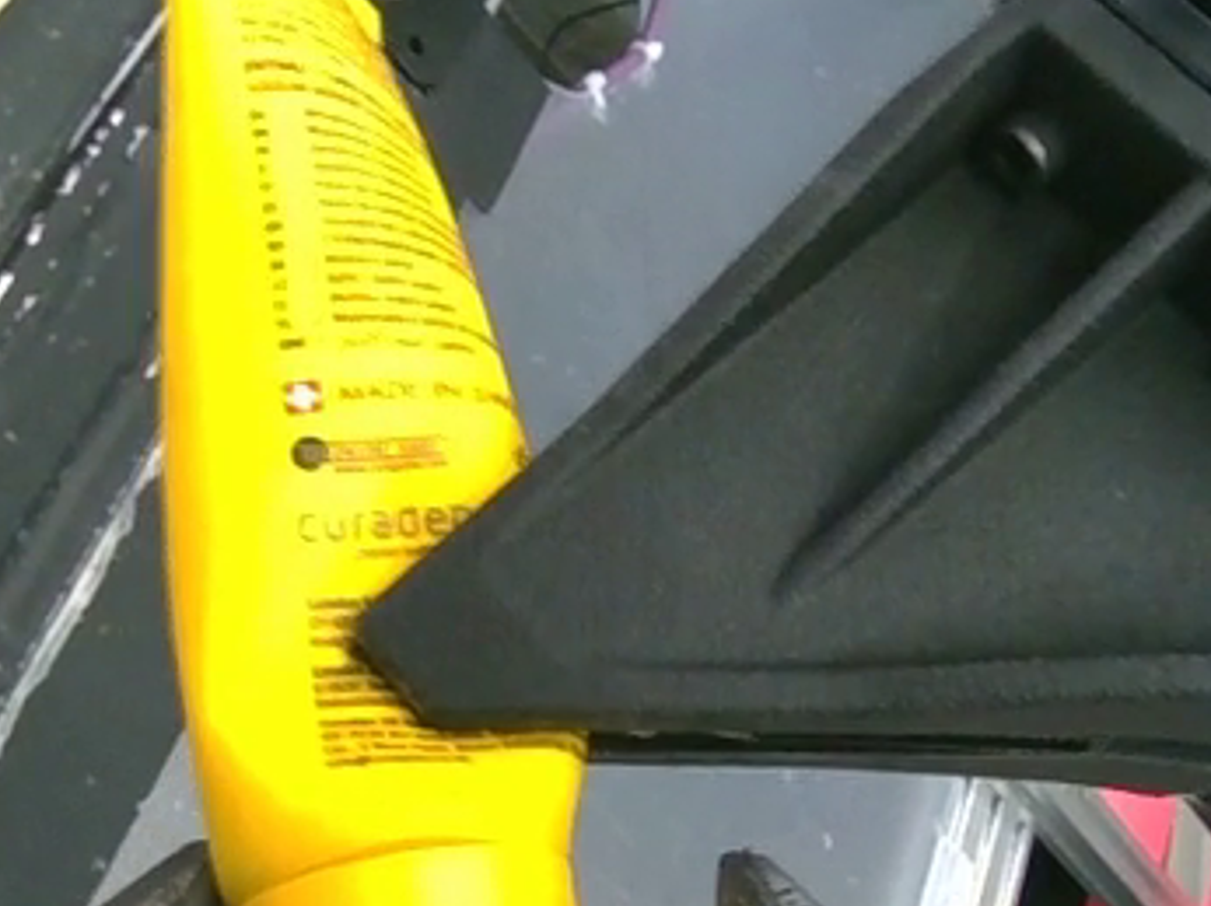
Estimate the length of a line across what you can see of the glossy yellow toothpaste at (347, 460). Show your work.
Actual size ≈ 3.3 cm
Edge pixels: (163, 495), (521, 429)
Apparent size = √((521 − 163)² + (495 − 429)²) = 364 px
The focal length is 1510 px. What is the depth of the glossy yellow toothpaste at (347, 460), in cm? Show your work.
Depth = focal length × actual size / apparent size = 1510 × 3.3 / 364 = 13.7 cm
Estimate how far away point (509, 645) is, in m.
0.127
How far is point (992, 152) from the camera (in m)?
0.131
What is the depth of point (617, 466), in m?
0.130
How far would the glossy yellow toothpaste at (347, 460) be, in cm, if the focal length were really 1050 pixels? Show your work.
Depth = focal length × actual size / apparent size = 1050 × 3.3 / 364 = 9.5 cm
